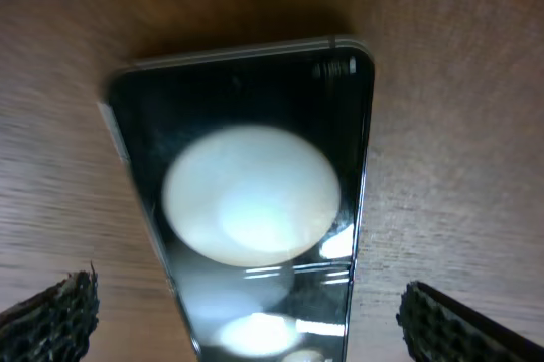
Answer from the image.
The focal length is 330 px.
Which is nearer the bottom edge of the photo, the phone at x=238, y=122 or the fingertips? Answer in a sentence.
The fingertips are nearer the bottom of the photo than the phone at x=238, y=122.
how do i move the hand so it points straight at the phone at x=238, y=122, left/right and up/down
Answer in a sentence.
The alignment correction needed for the phone in the tool frame is 0.4 cm to the left and 4.7 cm up.
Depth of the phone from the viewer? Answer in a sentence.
Along the camera's viewing axis, the phone is 9.2 cm out.
